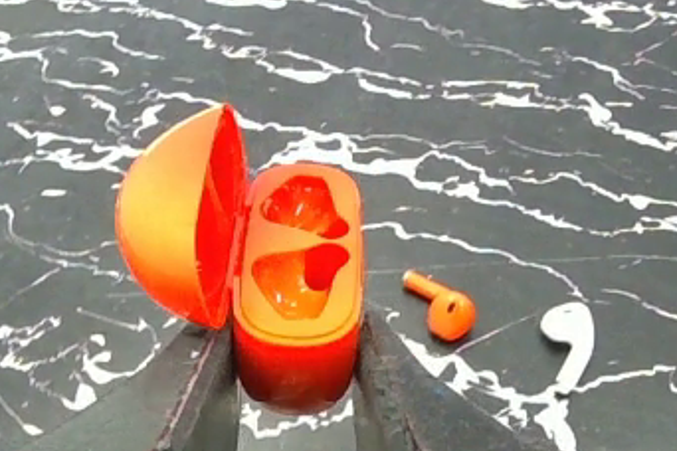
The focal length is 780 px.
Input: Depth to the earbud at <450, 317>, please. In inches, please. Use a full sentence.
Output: Looking through the camera, the earbud at <450, 317> is about 10.5 in away.
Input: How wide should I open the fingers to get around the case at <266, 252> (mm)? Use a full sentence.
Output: Side to side, the width of the case at <266, 252> is about 46 mm.
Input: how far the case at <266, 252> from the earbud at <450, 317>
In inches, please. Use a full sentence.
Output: The distance separating the case at <266, 252> and the earbud at <450, 317> is roughly 6.0 in.
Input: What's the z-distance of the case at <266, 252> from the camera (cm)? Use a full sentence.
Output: Relative to the camera, the case at <266, 252> sits at a depth of 12.9 cm.
